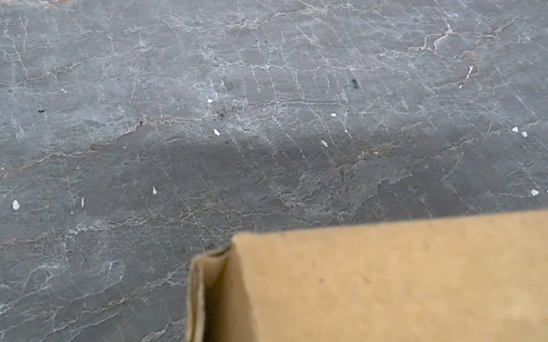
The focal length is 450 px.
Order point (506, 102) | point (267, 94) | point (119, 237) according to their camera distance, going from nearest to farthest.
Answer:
point (119, 237) → point (267, 94) → point (506, 102)

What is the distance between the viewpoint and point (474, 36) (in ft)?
1.410

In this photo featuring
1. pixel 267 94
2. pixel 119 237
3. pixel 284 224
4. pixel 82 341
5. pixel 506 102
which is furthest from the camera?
pixel 506 102

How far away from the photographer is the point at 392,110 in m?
0.344

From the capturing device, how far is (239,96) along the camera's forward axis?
305 millimetres

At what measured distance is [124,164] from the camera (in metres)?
0.249

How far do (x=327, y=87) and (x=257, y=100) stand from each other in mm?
57

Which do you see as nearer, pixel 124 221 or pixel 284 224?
pixel 124 221

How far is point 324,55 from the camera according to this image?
1.164ft

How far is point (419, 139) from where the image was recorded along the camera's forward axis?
336 mm

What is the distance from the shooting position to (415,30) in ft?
1.339

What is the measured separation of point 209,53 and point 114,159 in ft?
0.356

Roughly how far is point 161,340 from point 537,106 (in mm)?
347

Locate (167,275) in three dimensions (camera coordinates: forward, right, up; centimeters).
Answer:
(22.2, -5.5, -5.0)

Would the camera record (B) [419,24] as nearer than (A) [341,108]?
No

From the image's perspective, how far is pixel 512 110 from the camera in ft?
1.271

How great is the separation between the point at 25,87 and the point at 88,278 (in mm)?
122

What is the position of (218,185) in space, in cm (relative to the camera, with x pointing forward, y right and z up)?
(26.2, -3.4, -0.8)

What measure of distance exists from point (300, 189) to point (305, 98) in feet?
0.237

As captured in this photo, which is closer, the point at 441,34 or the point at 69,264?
the point at 69,264

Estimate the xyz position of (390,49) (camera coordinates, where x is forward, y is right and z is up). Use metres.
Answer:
(0.384, 0.088, 0.088)

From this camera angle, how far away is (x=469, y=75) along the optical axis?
0.396 meters

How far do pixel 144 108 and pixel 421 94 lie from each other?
21.0cm
